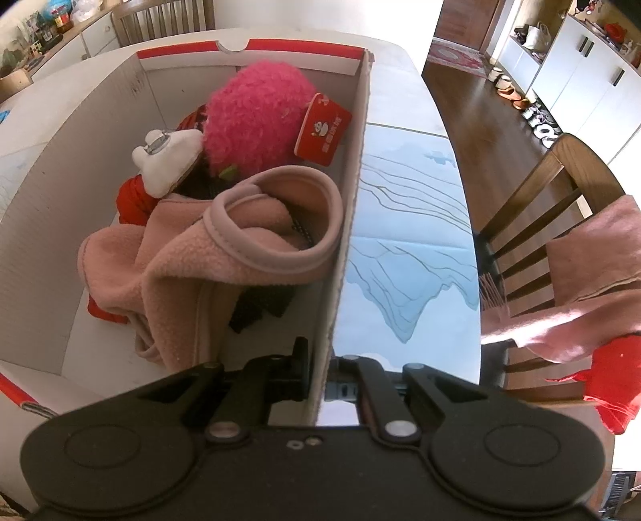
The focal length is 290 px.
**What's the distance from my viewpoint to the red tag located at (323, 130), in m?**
About 0.186 metres.

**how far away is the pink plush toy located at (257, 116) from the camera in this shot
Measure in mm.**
Depth: 159 millimetres.

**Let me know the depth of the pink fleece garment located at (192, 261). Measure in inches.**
Approximately 4.0 inches.

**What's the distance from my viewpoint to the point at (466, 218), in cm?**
Roughly 25.2 centimetres.

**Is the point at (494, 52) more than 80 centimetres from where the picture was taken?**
Yep

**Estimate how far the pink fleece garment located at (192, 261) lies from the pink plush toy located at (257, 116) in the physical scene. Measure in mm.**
106 millimetres or so.

